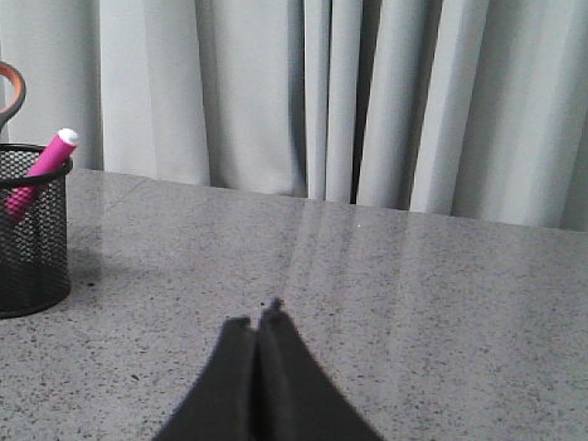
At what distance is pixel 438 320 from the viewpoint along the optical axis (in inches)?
18.14

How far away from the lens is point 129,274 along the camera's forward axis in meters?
0.48

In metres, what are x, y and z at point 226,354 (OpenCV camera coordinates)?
(-0.011, 0.021, 0.096)

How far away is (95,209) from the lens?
0.60 meters

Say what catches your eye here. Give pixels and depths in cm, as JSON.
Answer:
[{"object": "bin", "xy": [0, 238], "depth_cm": 38.5}, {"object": "pen", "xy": [44, 166], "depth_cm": 41.1}]

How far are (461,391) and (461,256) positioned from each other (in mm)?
216

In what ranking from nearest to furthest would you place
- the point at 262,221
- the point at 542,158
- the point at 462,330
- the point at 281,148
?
the point at 462,330 → the point at 262,221 → the point at 542,158 → the point at 281,148

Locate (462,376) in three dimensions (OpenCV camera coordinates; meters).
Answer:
(0.104, 0.096, 0.397)

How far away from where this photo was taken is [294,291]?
0.48 meters

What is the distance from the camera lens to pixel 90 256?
1.653 feet

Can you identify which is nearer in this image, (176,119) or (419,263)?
(419,263)

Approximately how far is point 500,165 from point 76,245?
17.91 inches

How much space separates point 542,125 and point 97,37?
1.651ft

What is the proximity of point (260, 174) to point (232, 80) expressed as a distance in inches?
4.65

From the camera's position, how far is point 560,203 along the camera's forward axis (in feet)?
2.27

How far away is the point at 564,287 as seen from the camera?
53.7 centimetres

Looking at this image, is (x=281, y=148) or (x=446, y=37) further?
(x=281, y=148)

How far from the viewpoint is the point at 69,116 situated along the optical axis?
2.365 feet
